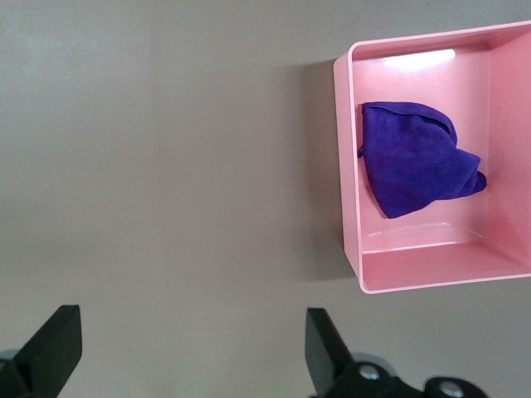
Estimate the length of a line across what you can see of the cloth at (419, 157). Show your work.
Physical size ≈ 14.4 cm
Edges: (402, 102), (432, 200)
Apparent size = √((432 - 402)² + (200 - 102)²) = 102 px
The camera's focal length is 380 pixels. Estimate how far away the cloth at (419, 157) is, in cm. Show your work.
Depth = focal length · physical size / apparent size = 380 · 14.4 / 102 = 53.6 cm
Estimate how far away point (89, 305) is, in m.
0.620
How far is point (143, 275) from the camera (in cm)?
60.8
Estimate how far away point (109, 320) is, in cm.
62.5
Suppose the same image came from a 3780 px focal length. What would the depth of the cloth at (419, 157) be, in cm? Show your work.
Depth = focal length · physical size / apparent size = 3780 · 14.4 / 102 = 533.6 cm
